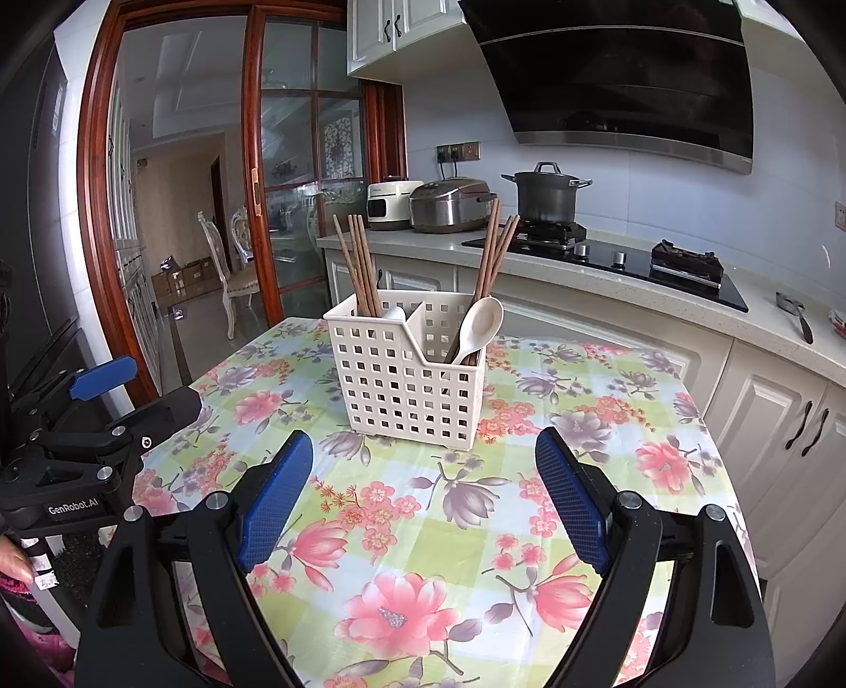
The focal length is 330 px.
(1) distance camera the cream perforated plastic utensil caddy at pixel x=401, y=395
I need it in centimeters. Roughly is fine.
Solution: 32 cm
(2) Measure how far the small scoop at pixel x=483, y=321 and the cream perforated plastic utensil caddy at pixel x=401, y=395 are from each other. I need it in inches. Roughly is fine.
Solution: 4 in
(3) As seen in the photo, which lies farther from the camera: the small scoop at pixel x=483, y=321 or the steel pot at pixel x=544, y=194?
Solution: the steel pot
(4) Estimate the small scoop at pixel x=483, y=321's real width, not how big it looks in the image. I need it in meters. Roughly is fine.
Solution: 0.03 m
